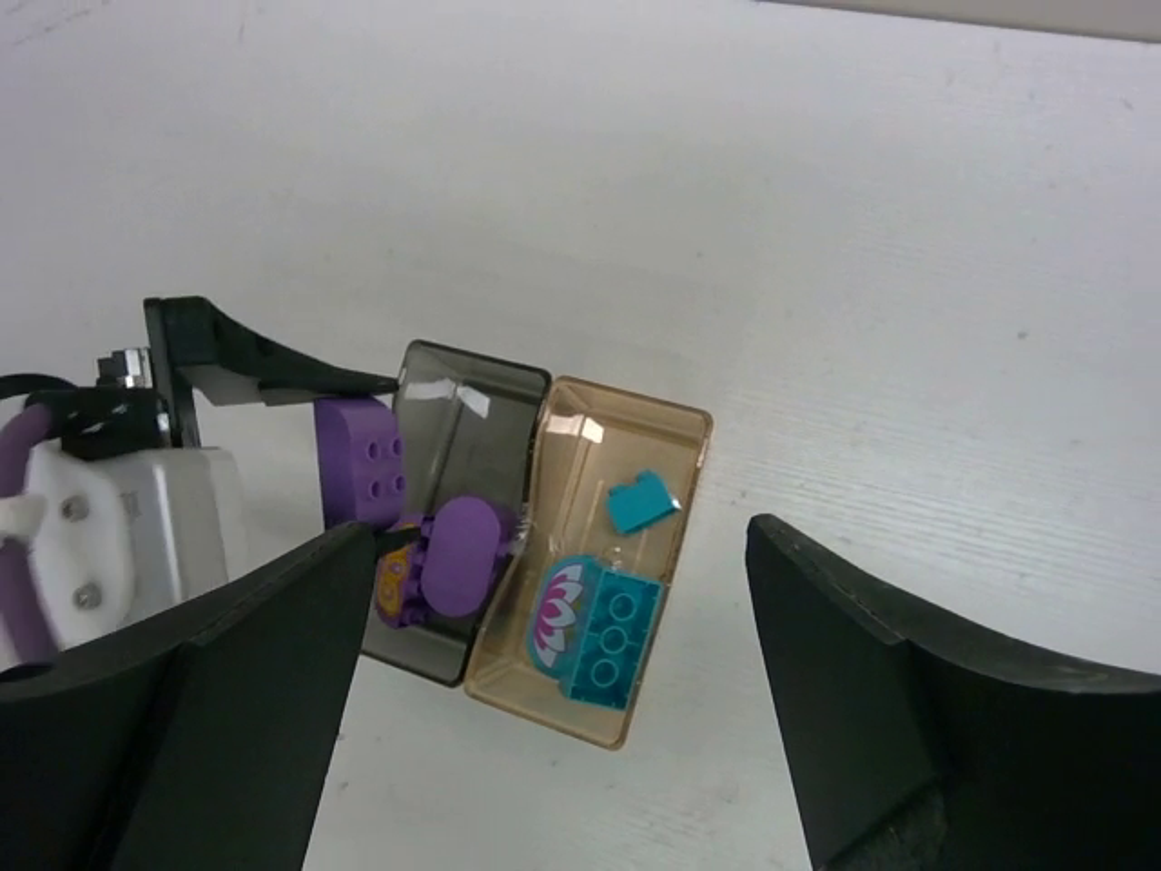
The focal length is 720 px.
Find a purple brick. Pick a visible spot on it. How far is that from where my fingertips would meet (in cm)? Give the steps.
Where the fingertips would meet: pixel (558, 533), depth ≈ 14.9 cm
Purple brick: pixel (356, 430), depth ≈ 28.9 cm
Forward = object depth − fingertip depth = 28.9 − 14.9 = 14.0 cm
Right of the fingertips ≈ -8.7 cm
Down from the fingertips ≈ -2.3 cm
Straight-line distance = √(forward² + right² + down²) = √(14.0² + (-8.7)² + (-2.3)²) = 16.6 cm
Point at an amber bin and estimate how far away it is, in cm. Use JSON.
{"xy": [603, 434], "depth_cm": 40.6}
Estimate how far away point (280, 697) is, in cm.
10.4
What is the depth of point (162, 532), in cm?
16.5
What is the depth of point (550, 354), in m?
0.42
